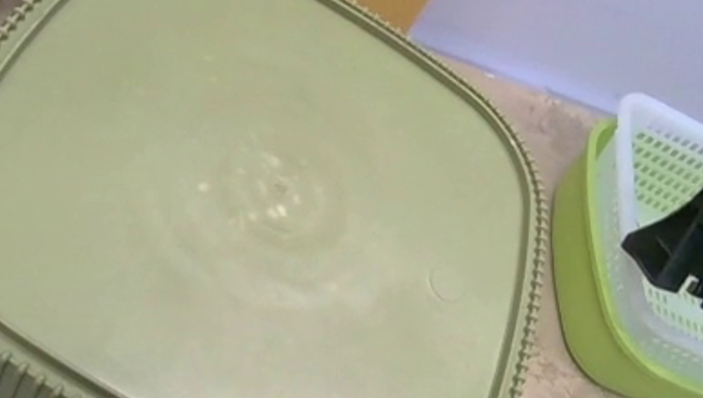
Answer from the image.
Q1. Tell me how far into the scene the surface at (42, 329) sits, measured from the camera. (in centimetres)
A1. I'd estimate 19.2 cm.

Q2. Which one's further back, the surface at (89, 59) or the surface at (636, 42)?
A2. The surface at (636, 42), by depth.

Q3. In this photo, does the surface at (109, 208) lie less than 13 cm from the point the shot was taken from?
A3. no

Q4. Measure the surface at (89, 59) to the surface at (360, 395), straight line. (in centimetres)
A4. My estimate is 13.3 cm.

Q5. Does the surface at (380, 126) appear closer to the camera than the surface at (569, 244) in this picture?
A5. yes

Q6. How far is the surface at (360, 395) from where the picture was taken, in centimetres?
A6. Depth: 22.9 cm.

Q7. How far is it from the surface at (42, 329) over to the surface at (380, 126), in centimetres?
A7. About 14.7 cm.

